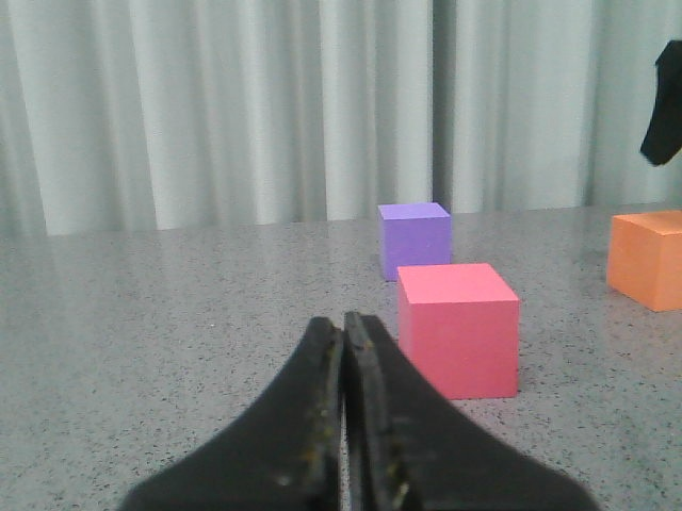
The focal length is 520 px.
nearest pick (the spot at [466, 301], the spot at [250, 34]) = spot at [466, 301]
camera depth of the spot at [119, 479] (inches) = 9.9
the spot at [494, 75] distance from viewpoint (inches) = 27.9
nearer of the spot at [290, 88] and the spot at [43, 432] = spot at [43, 432]
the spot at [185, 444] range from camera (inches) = 10.8
